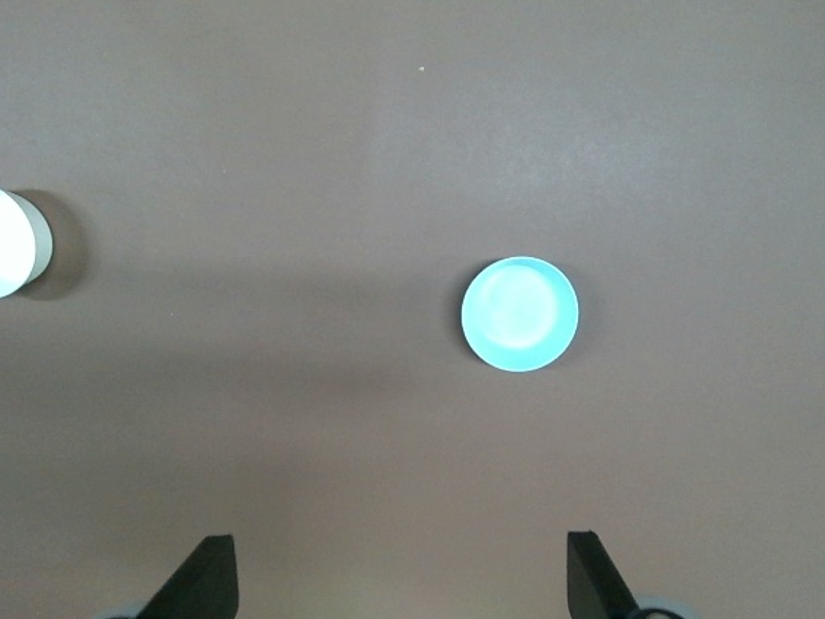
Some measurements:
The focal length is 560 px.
Input: Width across the blue bowl located at (519,314), please. Reply in plain English.
Output: I'd say 12.3 centimetres.
Input: How far is the blue bowl located at (519,314) away from the white bowl located at (0,237)? Reply in plain English.
Output: Approximately 53.6 centimetres.
